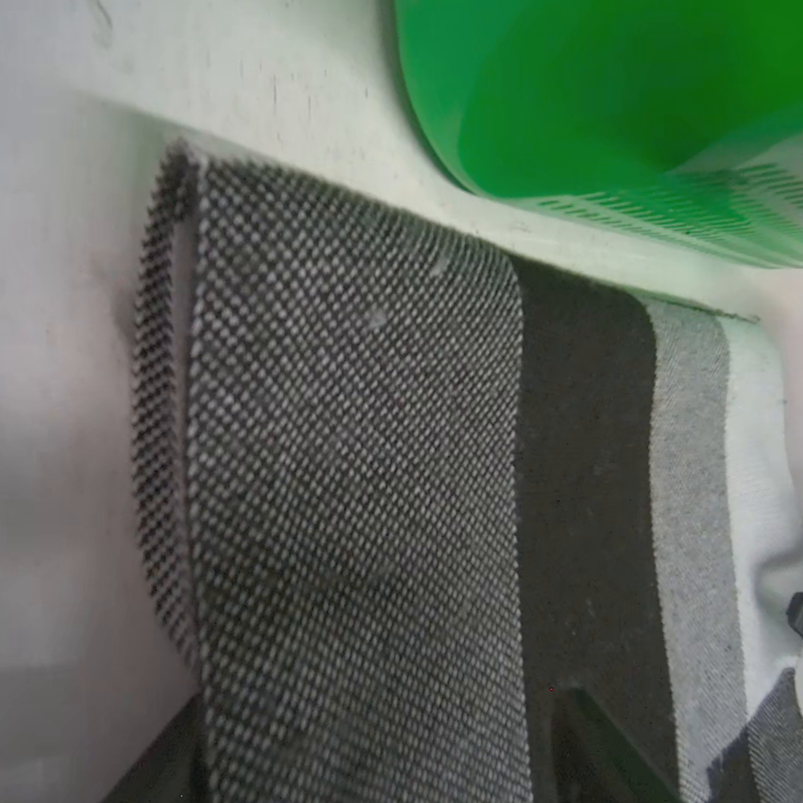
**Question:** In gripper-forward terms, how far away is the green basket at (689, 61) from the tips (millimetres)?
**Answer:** The green basket at (689, 61): 46 mm.

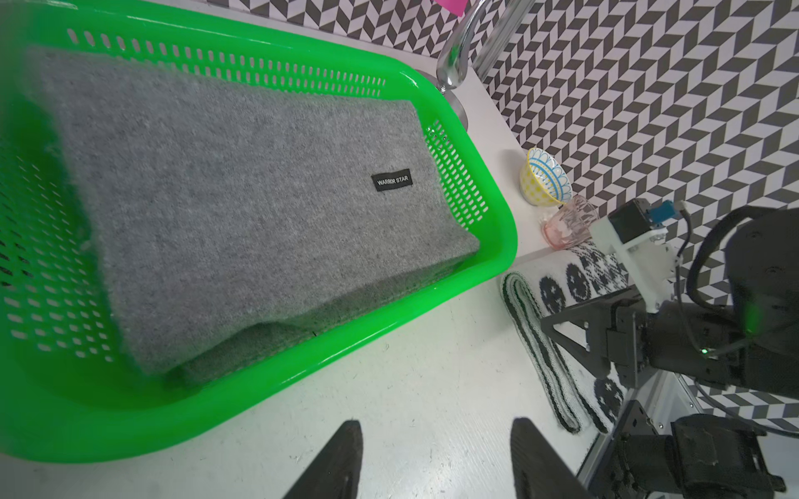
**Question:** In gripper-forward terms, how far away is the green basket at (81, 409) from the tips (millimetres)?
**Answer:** The green basket at (81, 409): 14 mm.

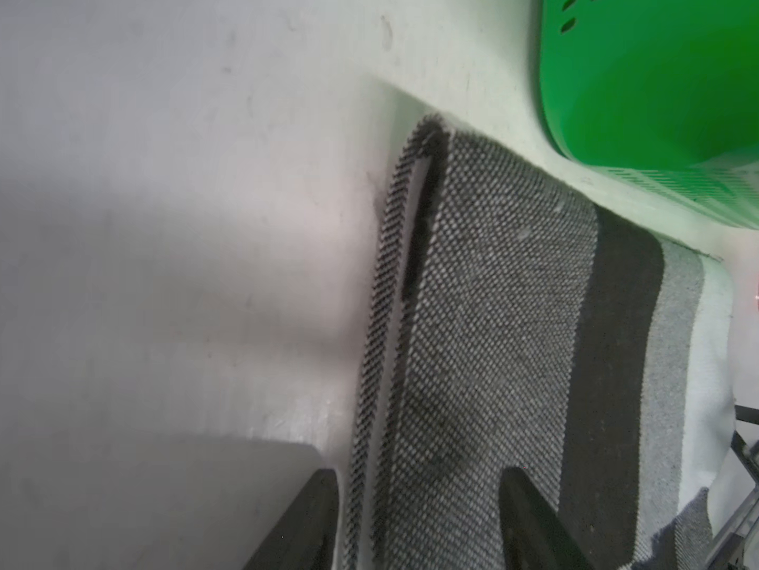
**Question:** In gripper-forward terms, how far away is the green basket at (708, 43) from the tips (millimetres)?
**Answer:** The green basket at (708, 43): 48 mm.

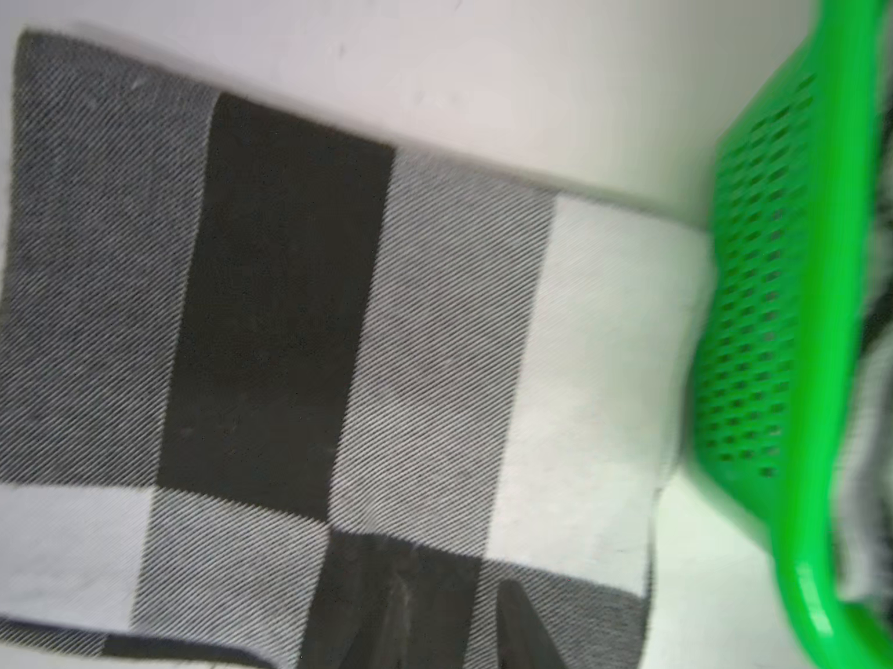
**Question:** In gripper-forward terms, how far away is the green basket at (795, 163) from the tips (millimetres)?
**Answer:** The green basket at (795, 163): 96 mm.

